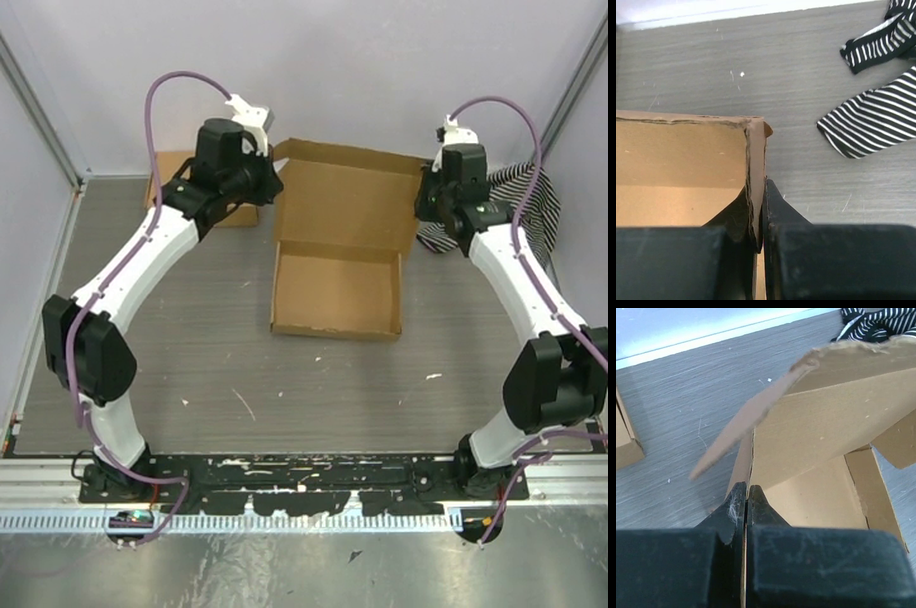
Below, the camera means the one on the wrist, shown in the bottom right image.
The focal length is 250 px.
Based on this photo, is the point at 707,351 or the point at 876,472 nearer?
the point at 876,472

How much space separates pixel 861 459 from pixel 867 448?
0.068 feet

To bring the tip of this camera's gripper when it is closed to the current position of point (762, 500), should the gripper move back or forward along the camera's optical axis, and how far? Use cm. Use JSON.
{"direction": "back", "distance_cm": 3.5}

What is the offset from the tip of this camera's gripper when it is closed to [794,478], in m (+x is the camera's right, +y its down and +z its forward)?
(0.059, 0.015, 0.254)

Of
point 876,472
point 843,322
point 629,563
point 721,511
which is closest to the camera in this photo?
point 629,563

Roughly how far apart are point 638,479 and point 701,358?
9.50 inches

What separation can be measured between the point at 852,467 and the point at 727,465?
0.217m

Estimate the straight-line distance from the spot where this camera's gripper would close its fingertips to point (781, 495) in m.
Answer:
0.251

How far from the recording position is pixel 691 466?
392mm

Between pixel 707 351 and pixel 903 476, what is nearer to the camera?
pixel 707 351

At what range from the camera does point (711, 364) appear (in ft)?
1.457

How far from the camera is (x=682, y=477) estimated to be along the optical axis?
38.4cm

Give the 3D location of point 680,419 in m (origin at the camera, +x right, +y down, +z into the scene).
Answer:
(-0.145, -0.066, 0.405)

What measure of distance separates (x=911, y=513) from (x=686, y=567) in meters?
0.550

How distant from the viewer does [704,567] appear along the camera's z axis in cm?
3.4

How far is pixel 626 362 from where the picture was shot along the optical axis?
40.1 centimetres

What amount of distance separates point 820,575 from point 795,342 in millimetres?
540

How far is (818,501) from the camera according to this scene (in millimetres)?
413

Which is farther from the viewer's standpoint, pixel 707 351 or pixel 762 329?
pixel 762 329

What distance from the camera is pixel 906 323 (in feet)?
1.670

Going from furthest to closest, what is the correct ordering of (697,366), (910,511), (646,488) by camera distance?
(910,511) > (697,366) > (646,488)

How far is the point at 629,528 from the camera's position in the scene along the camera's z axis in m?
0.346

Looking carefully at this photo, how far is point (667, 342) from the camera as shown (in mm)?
429

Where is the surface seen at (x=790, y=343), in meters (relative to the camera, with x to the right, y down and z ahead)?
(0.049, -0.234, 0.503)

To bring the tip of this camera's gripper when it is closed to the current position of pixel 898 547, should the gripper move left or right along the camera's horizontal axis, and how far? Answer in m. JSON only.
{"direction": "right", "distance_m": 0.032}

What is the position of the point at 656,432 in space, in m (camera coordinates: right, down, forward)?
(-0.179, -0.042, 0.389)

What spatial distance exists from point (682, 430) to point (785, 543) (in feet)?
1.308
